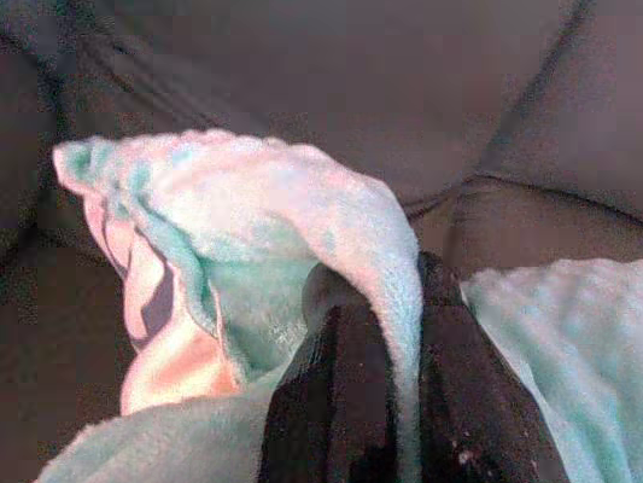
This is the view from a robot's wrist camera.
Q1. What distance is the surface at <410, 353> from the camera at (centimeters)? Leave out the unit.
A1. 7.2

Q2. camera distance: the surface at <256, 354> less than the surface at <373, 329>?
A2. no

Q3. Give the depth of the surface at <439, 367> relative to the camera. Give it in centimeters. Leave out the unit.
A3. 6.6

